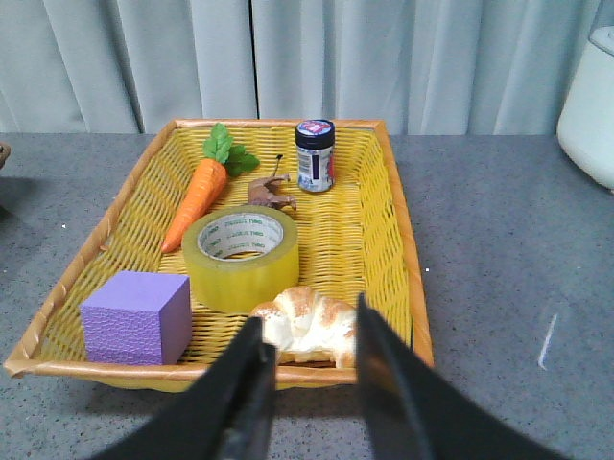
[request] If the image is read out row by row starting from the top, is the toy carrot reached before the croissant?
[reply] yes
[request] Explaining to a person looking back at the camera: is the purple block near 134,316 on their left or right relative to the croissant?
[reply] right
[request] Suppose the purple block near 134,316 stays put and the gripper edges right from the camera's view. Does the gap between them shrink?
[reply] no
[request] Reading the photo row by row from the bottom, which of the toy carrot or the purple block near 134,316 would you reach first?
[reply] the purple block
[request] If a sonar at the camera pinged, whose echo would come back last, the croissant or the toy carrot?
[reply] the toy carrot
[request] In the image, which direction should the croissant be nudged to increase its distance from the toy carrot, left or right?
[reply] right
